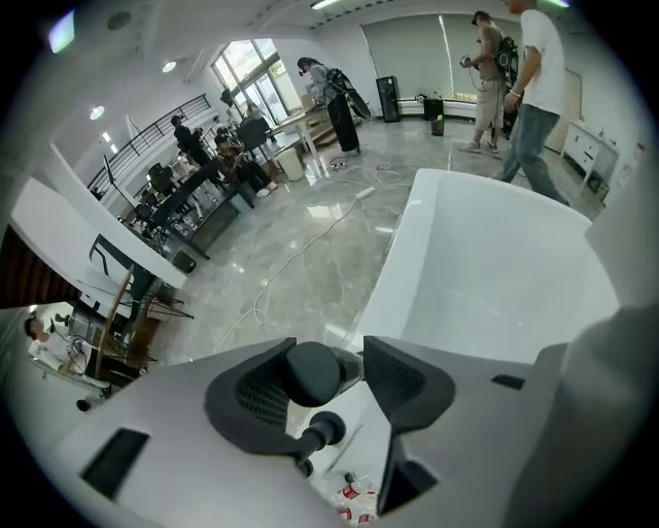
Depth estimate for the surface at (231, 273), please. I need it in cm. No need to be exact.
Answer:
138 centimetres
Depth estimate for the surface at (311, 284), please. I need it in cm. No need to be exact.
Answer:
101 centimetres
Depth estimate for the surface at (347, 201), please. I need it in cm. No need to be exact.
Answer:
139 centimetres
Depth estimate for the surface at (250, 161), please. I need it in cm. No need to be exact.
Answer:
190 centimetres
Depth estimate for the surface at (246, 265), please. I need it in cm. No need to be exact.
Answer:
136 centimetres
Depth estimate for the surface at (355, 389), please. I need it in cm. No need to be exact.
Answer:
20 centimetres
